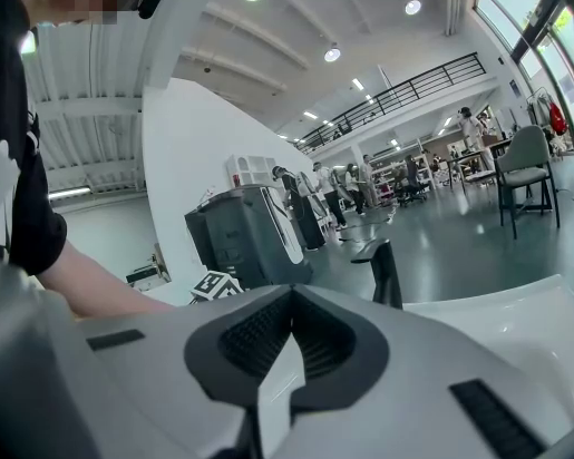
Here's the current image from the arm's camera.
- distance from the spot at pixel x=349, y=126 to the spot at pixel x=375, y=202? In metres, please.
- 3.013 m.
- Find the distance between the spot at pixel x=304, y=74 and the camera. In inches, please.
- 197.6 in.
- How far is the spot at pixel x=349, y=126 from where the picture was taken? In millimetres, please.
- 5221 mm.
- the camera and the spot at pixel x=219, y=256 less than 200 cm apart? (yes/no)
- Yes.
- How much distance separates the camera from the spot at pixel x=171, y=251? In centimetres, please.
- 125.2 cm.
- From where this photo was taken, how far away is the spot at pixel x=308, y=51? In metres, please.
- 3.924 m.
